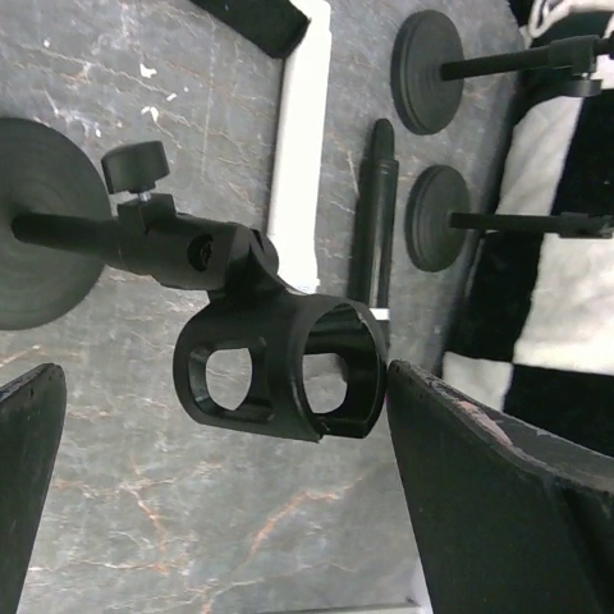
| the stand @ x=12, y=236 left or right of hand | left |
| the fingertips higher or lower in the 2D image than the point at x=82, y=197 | lower |
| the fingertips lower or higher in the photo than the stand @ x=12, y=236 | lower |
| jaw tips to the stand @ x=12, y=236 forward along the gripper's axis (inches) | 5 |
